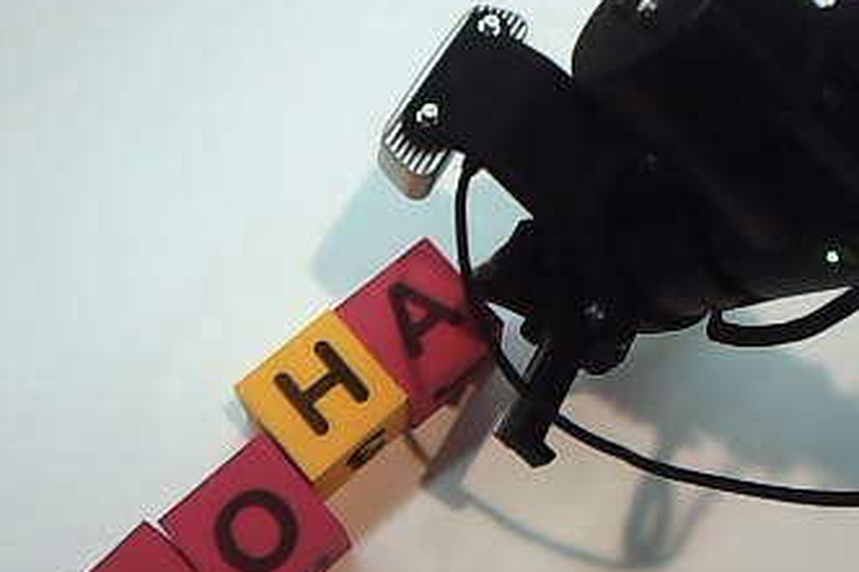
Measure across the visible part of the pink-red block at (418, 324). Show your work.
True span: about 5.9 cm
Endpoints: (384, 272), (462, 390)
Span in the image = sqrt((462 - 384)^2 + (390 - 272)^2) = 141 px
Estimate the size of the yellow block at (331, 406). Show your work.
True span: about 5.9 cm
Endpoints: (279, 347), (373, 455)
Span in the image = sqrt((373 - 279)^2 + (455 - 347)^2) = 143 px
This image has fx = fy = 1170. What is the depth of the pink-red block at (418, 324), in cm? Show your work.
Distance from the camera = focal length * true span / span in the image = 1170 * 5.9 / 141 = 49.0 cm
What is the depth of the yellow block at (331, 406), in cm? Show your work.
Distance from the camera = focal length * true span / span in the image = 1170 * 5.9 / 143 = 48.3 cm
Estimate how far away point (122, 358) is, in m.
0.526
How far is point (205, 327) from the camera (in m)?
0.532
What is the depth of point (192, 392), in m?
0.520
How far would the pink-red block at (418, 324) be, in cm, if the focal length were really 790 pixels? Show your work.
Distance from the camera = focal length * true span / span in the image = 790 * 5.9 / 141 = 33.1 cm
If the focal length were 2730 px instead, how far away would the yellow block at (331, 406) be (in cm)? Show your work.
Distance from the camera = focal length * true span / span in the image = 2730 * 5.9 / 143 = 112.6 cm
